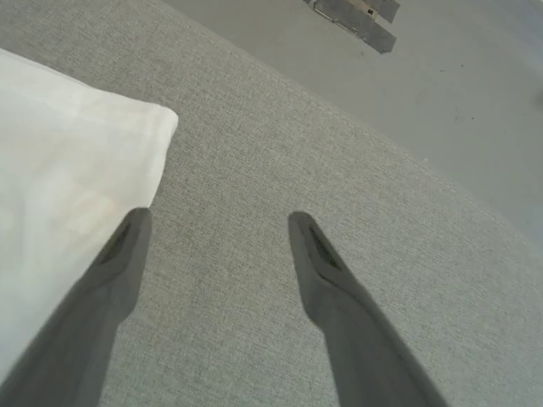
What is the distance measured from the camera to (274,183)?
0.707 feet

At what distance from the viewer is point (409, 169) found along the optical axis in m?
0.27

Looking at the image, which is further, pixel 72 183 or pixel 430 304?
pixel 430 304

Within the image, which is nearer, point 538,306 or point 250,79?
point 250,79

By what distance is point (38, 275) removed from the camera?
0.493ft

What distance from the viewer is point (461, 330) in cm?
26.4

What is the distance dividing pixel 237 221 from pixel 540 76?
41.67 inches

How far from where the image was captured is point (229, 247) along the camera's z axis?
0.20 m

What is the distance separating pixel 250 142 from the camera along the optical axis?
0.21 meters

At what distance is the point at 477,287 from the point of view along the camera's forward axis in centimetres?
27.7

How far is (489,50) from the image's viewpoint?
0.88 m

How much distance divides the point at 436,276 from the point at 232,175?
0.16 metres

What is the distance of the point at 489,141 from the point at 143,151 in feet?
2.89

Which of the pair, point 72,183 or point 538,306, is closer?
point 72,183

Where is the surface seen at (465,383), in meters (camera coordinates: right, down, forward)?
(0.129, 0.121, 0.261)

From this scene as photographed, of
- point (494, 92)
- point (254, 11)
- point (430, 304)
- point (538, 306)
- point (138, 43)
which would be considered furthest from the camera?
point (494, 92)

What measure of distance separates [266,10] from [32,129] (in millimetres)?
610

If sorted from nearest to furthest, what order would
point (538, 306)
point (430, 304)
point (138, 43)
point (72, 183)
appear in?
point (72, 183)
point (138, 43)
point (430, 304)
point (538, 306)

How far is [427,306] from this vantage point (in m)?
0.25

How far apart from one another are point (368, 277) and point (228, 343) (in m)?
0.10

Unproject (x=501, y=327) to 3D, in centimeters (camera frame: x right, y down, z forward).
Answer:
(16.4, 8.9, 28.3)

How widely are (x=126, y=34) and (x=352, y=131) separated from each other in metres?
0.16

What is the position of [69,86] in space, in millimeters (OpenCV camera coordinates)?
(-108, -63, 167)
